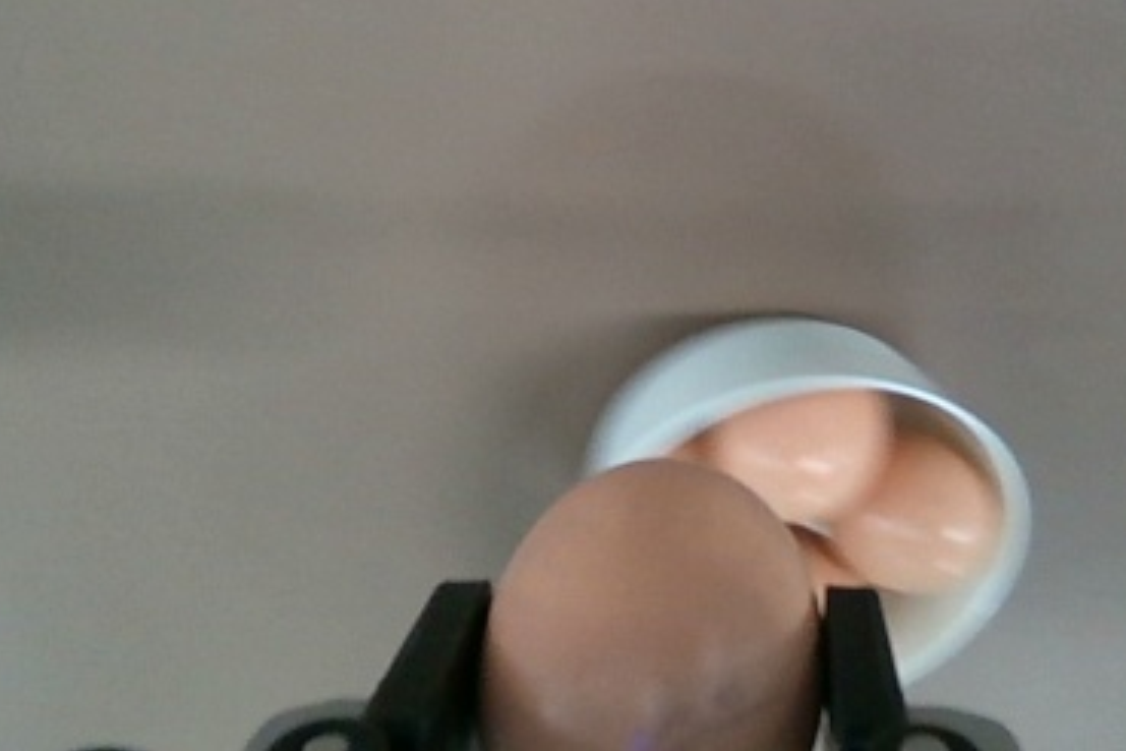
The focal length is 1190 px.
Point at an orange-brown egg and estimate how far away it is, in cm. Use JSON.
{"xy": [926, 529], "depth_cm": 29.9}
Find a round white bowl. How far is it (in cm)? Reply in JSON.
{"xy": [736, 367], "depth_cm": 29.1}
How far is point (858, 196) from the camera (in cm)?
30.6
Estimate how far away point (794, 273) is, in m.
0.313
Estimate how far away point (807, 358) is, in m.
0.291
